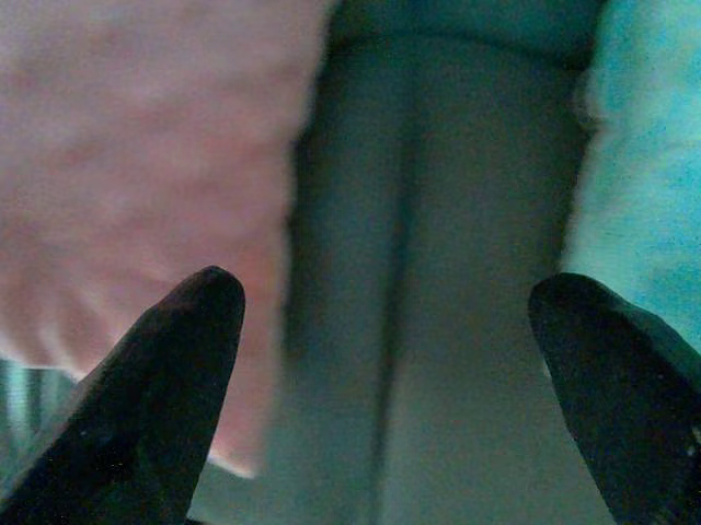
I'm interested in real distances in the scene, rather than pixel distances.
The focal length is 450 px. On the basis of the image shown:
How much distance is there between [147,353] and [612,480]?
7.7 centimetres

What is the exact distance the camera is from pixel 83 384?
63mm

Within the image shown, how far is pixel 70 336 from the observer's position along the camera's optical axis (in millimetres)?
155

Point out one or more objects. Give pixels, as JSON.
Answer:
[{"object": "pink pillow", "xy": [131, 163]}, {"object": "teal pillow", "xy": [646, 163]}]

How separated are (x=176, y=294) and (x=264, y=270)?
0.300 ft

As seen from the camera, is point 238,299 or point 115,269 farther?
point 115,269

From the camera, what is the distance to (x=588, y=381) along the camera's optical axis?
79 mm

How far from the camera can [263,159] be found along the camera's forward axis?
174mm

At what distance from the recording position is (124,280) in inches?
6.22

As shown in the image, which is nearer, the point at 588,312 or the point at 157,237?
the point at 588,312

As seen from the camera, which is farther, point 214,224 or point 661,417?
point 214,224

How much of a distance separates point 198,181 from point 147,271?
38 millimetres

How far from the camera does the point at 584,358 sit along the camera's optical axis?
80 millimetres

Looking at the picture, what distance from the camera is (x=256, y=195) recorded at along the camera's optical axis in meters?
0.174

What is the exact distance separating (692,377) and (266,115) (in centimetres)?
15.6

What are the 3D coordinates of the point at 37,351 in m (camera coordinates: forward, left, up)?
(0.153, 0.108, -0.032)

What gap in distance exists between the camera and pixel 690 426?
0.056 metres

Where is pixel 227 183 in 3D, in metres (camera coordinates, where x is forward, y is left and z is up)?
(0.168, 0.047, 0.029)
